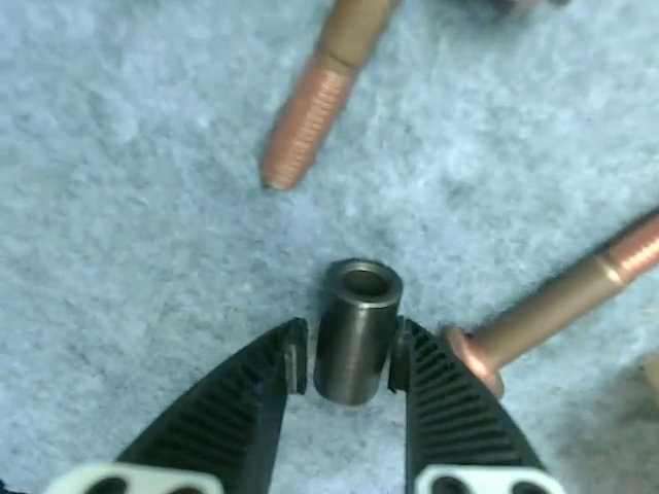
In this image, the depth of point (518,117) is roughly 9 centimeters.
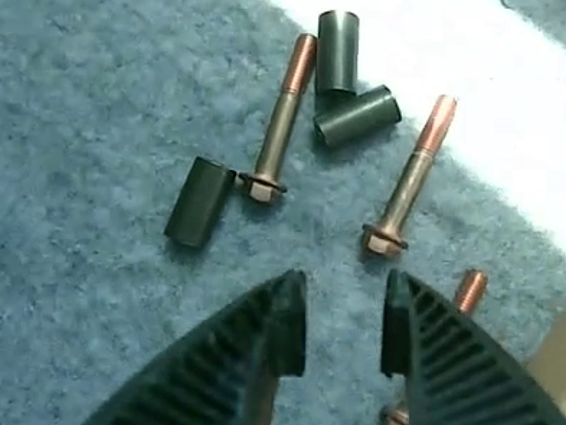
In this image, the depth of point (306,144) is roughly 27 centimeters.
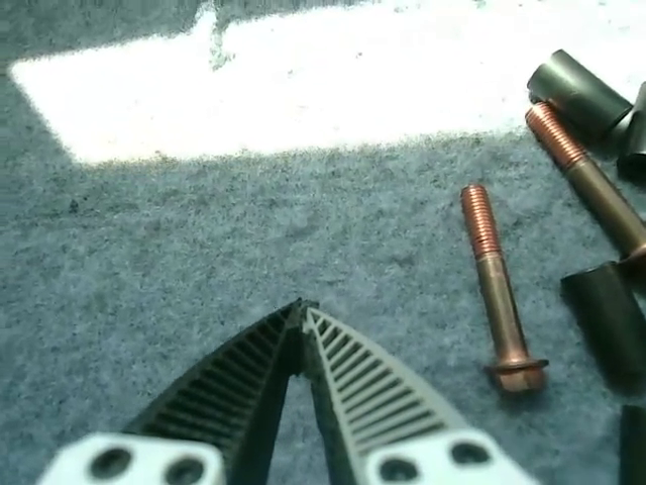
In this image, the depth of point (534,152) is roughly 18 centimeters.
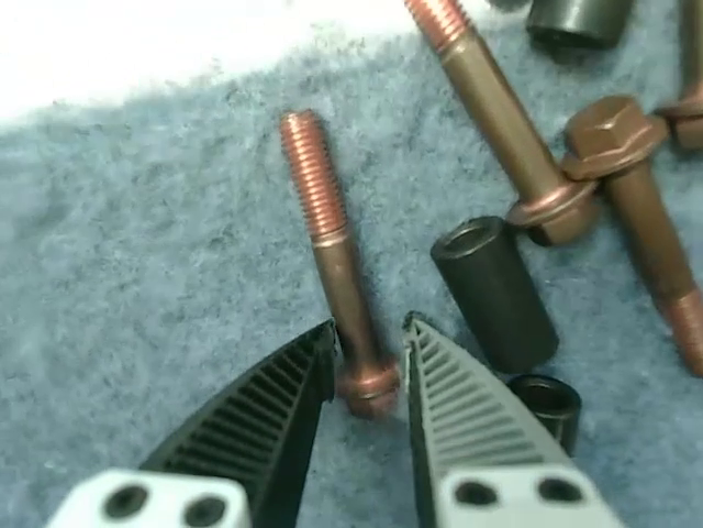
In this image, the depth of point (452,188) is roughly 12 centimeters.
